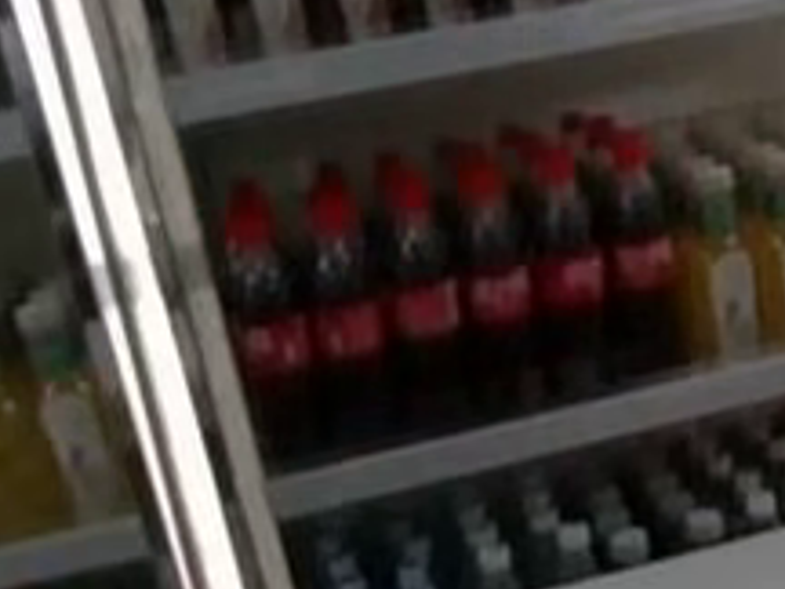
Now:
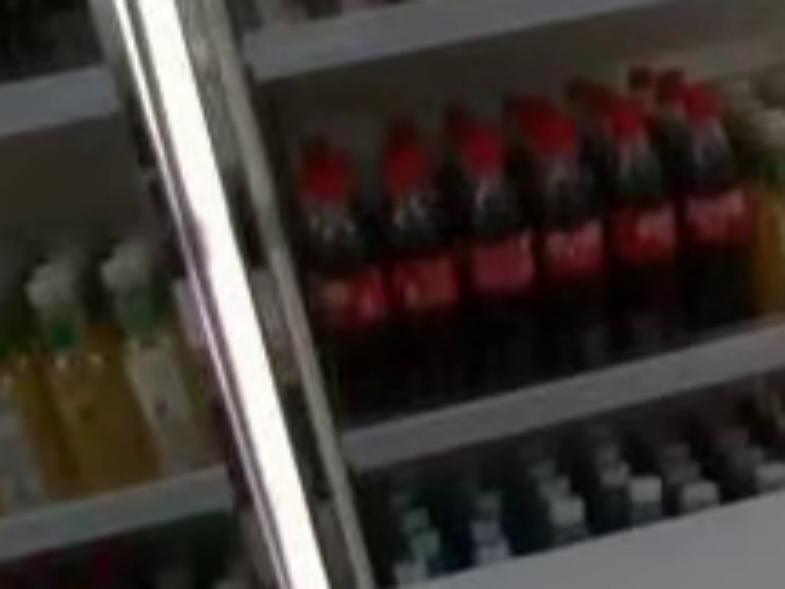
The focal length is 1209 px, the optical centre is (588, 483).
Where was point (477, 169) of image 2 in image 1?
[406, 214]
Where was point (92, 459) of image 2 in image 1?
[4, 508]
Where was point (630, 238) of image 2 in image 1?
[558, 284]
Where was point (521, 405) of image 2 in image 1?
[447, 452]
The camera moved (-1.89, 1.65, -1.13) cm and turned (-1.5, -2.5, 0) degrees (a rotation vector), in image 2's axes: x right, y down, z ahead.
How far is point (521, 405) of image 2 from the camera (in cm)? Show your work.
In image 1: (447, 452)
Lens distortion: small
Corrected for the turn = (447, 452) rotated by (1.5, 2.5, 0) degrees = (500, 420)
Shift in x = 500 - 521 = -21 px
Pixels from centre = 500 - 588 = -88 px
Depth = (focal length * move right - pixels from centre * move ahead) / shift = (1209 * (-1.89) - (-88) * (-1.13)) / (-21) = (-2285.01 - 99.44) / (-21) = -2384.45 / (-21) = 113.5 cm
